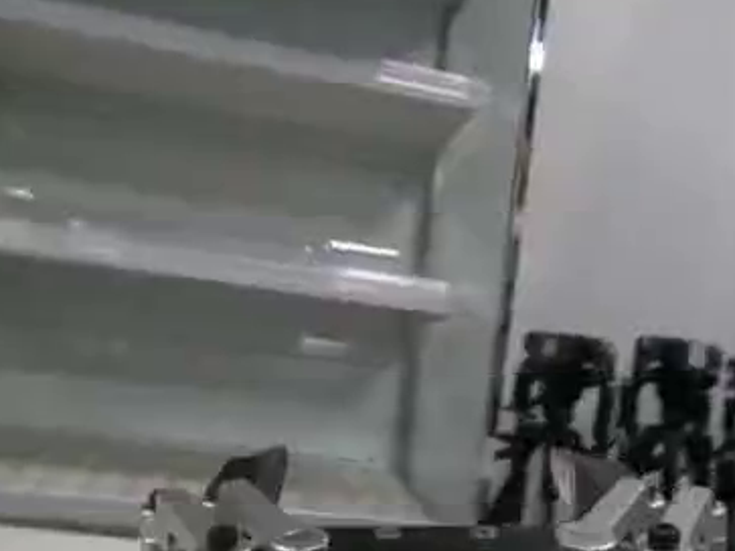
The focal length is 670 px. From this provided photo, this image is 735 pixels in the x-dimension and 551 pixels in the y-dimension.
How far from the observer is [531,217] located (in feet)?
5.70

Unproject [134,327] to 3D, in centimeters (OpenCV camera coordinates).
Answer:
(-45.8, 10.3, 132.2)

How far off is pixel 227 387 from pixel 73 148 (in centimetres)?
56.9

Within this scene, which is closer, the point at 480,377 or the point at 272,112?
the point at 480,377

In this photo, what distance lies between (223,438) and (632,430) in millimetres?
794

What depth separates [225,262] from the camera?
101.4 centimetres

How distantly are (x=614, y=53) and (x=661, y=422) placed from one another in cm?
105.5

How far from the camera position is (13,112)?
1340 mm

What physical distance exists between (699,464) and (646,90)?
3.453 ft

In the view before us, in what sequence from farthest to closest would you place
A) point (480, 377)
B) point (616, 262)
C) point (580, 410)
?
point (616, 262)
point (580, 410)
point (480, 377)

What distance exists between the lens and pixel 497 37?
3.854 ft

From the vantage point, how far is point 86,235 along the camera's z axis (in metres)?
0.98

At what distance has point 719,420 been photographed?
1.50 m

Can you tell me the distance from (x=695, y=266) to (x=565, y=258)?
400 millimetres

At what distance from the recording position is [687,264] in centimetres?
182.9

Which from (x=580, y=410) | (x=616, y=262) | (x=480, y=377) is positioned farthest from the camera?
(x=616, y=262)

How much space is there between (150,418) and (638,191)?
53.95 inches

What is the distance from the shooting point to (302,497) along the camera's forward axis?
1.09m

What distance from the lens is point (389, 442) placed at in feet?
4.49

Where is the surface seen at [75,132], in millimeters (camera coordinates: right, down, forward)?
(-584, -285, 1361)

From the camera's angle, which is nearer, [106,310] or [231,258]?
[231,258]

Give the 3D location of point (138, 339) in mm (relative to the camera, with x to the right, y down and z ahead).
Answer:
(-450, 127, 1321)
